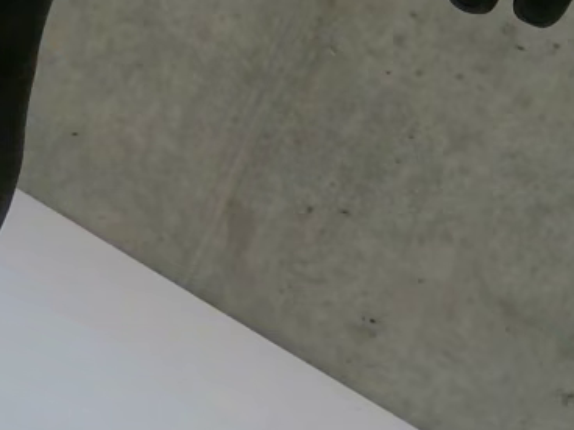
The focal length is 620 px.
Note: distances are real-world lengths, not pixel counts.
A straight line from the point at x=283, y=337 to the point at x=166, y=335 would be 14.2 cm long.
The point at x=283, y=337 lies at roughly 68.6 cm from the camera.
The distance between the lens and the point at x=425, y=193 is 62.3 cm.
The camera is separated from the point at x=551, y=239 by 58.8 cm.
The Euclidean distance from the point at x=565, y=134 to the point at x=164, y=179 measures 43.1 cm.
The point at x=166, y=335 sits 60.1 cm from the camera.
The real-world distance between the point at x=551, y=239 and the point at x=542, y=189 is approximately 4.9 cm.
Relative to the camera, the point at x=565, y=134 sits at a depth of 57.4 cm.
